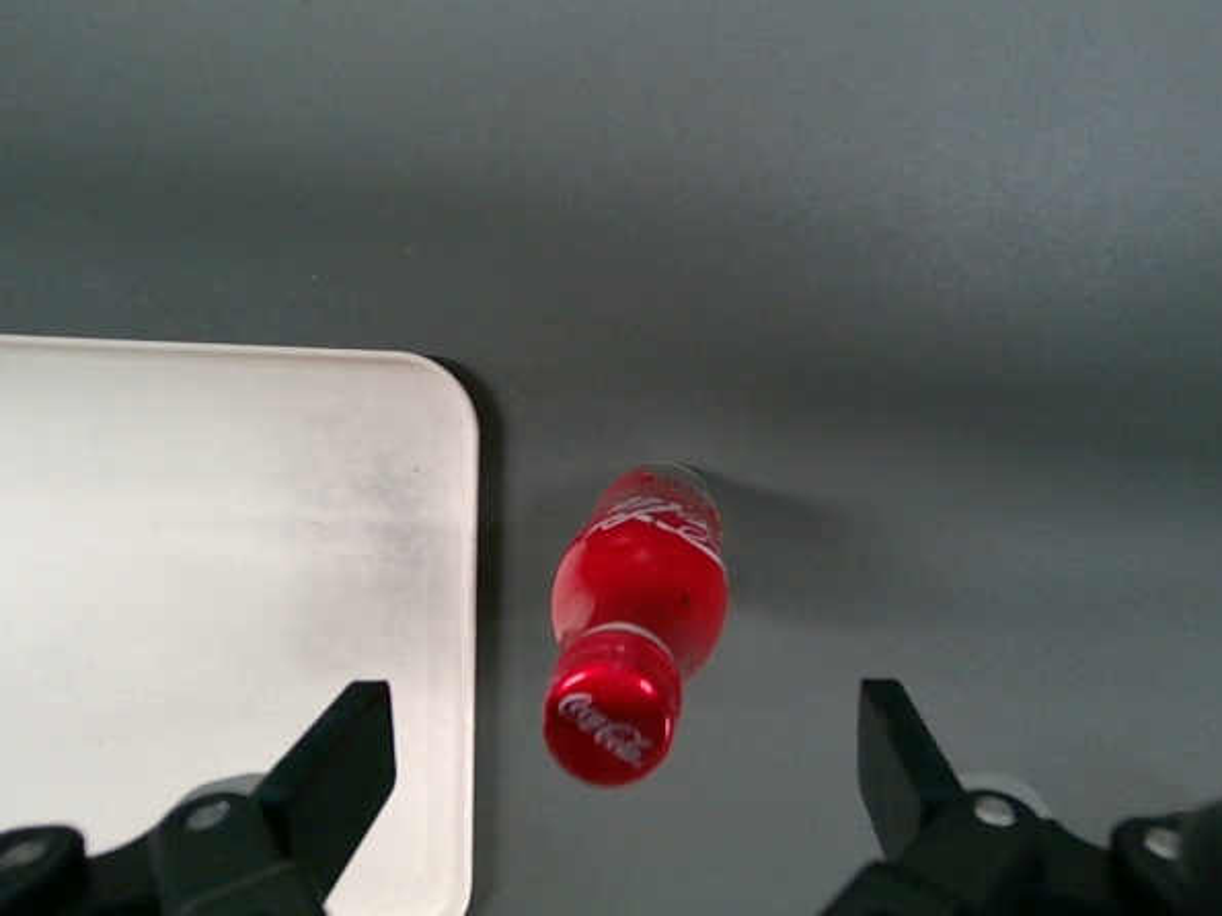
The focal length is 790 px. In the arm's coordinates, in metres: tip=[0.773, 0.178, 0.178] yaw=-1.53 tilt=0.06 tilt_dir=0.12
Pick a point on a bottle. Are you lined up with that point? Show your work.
Bottle: at (635, 608)
Spot straight below the gripper: (618, 689)
Gap right in the picture ≈ 0.001 m
Gap up in the picture ≈ 0.006 m
Picture right, in the arm's axes = (cos(yaw), sin(yaw)) = (cos(-1.53), sin(-1.53)) = (0.041, -0.999)
Picture up, in the arm's axes = (-sin(yaw), cos(yaw)) = (0.999, 0.041)
Move = gap right · picture right + gap up · picture up = 0.001 · (0.041, -0.999) + 0.006 · (0.999, 0.041) = (0.006, -0.001) m
Goal = tip + move = (0.773, 0.178) + (0.006, -0.001) = (0.779, 0.177) m
Length of the move = √(0.006² + (-0.001)²) = 0.006 m
Lined up (within 0.02 m)? 0.006 < 0.02, so yes
